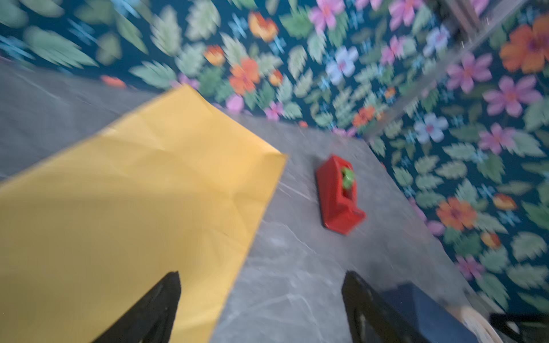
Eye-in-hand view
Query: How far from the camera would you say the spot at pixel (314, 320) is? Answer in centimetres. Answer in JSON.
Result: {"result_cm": 27.5}
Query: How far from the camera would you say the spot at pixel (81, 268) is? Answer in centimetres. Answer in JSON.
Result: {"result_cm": 19.7}
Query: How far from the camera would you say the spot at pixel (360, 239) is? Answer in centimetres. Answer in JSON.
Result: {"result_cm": 42.5}
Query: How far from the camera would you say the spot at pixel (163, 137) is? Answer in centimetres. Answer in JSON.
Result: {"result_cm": 34.0}
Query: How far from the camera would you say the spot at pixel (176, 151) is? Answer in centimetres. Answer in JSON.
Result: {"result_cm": 33.6}
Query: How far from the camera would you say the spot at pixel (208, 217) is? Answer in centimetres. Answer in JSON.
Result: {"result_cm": 29.3}
